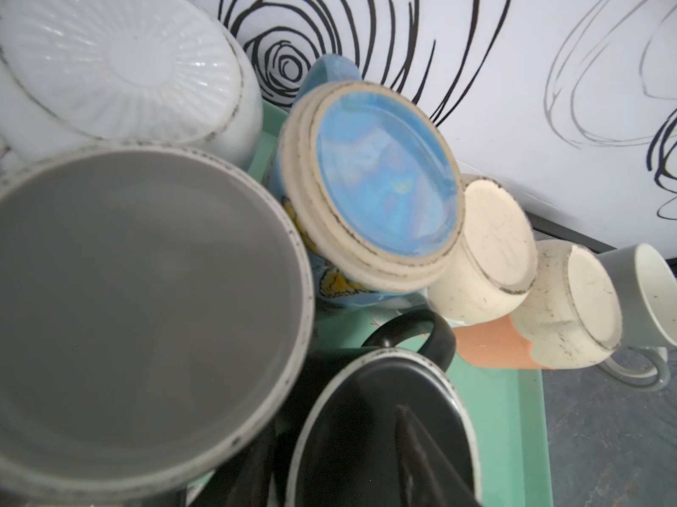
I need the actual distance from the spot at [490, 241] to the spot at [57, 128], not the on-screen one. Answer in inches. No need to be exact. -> approximately 7 in
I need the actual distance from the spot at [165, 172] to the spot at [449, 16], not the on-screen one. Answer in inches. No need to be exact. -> approximately 9 in
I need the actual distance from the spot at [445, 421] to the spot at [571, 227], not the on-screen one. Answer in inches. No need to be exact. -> approximately 19 in
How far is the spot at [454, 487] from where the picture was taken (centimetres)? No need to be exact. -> approximately 6 cm
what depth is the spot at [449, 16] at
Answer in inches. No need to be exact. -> approximately 8 in
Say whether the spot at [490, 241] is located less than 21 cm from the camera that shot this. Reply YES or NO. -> YES
